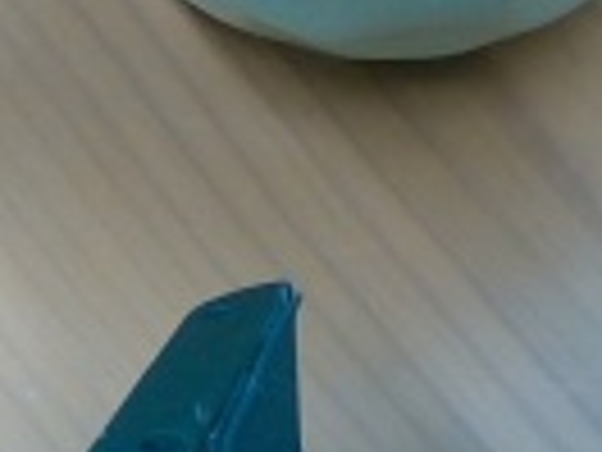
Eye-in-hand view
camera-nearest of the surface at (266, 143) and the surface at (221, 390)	the surface at (221, 390)
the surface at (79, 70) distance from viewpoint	0.173 m
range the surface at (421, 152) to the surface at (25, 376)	0.069 m
